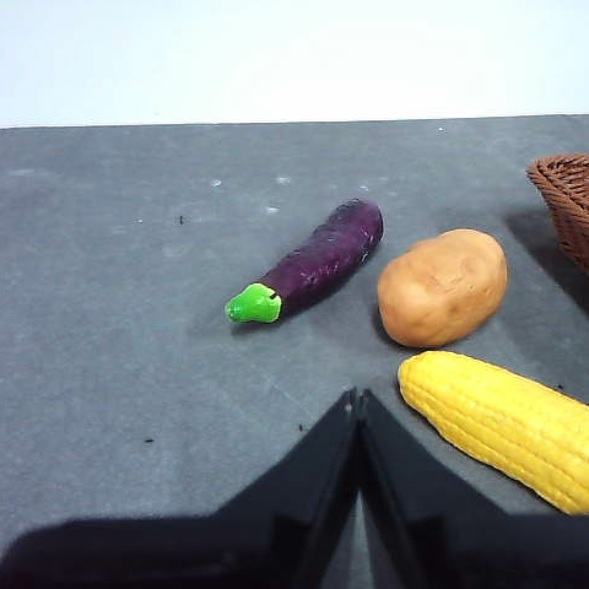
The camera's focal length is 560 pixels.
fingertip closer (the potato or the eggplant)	the potato
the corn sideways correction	right by 7.6 cm
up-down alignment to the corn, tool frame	down by 6.4 cm
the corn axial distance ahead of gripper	8.5 cm
